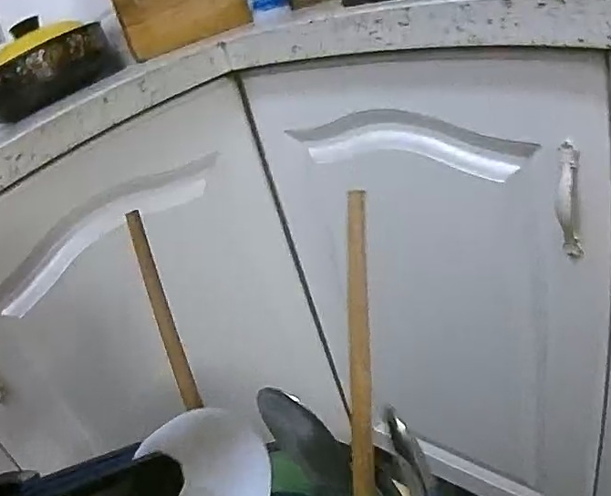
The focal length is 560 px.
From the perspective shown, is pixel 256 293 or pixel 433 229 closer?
pixel 433 229

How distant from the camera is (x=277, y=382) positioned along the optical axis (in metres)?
0.833

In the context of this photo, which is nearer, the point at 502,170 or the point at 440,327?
the point at 502,170

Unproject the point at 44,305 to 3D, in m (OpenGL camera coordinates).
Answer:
(-0.288, -0.051, -0.570)

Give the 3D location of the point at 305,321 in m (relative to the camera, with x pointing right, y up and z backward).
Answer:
(0.001, -0.112, -0.854)

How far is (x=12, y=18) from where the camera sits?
954 millimetres

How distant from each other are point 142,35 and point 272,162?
1.180ft

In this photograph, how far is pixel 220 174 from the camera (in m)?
0.706

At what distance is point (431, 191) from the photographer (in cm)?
56.4

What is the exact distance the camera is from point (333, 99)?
0.596m

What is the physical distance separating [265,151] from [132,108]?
203mm

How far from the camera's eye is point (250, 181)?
2.428 feet

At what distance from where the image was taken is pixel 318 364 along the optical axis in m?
0.887

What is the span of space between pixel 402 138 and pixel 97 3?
0.710 metres

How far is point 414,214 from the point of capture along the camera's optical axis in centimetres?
60.1

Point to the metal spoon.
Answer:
(409, 460)

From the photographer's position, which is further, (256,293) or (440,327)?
(256,293)

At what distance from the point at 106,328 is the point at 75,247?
105mm
